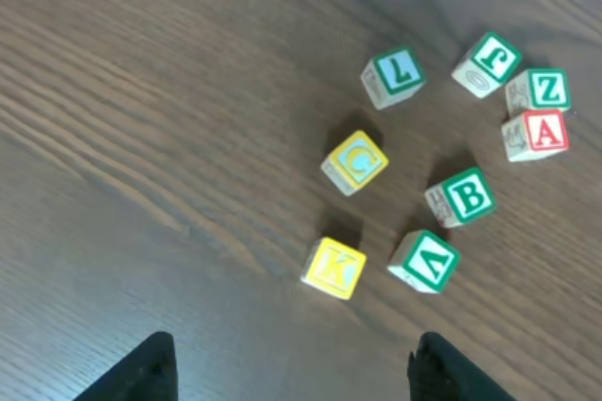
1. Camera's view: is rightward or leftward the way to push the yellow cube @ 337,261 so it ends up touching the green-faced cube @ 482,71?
Rightward.
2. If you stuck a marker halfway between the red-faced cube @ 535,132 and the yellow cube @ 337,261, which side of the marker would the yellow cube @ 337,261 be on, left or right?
Left.
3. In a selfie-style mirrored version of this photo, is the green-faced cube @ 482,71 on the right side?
No.
